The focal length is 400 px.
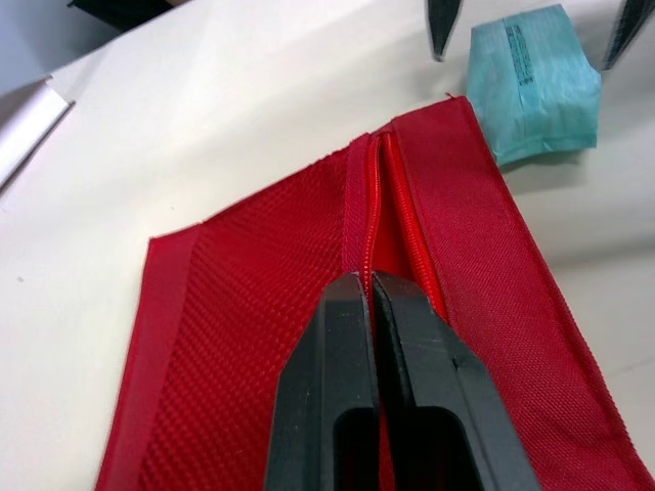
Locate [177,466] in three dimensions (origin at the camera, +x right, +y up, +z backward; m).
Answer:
(-0.051, -0.072, -0.132)

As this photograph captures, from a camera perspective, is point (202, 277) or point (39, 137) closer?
point (202, 277)

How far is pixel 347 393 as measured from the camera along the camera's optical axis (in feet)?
0.196

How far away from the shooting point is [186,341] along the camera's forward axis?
0.538 feet

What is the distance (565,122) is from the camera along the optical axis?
0.155m

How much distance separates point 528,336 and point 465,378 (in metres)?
0.052

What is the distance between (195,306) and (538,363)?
13.2cm

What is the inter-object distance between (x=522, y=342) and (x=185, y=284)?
0.142 meters

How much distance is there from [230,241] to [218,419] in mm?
82

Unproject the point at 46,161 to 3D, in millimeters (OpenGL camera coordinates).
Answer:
(-288, 89, -402)

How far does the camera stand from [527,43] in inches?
6.98

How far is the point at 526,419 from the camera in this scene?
0.090 metres

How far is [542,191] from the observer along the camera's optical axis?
0.158 meters

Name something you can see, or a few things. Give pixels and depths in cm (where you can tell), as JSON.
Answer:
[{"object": "zip", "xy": [406, 211], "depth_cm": 11.9}, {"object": "red pouch", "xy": [256, 307]}]

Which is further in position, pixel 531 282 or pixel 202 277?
pixel 202 277

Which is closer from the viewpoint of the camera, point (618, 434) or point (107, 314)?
point (618, 434)

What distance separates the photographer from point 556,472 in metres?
0.084

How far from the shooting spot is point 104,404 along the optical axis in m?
0.178
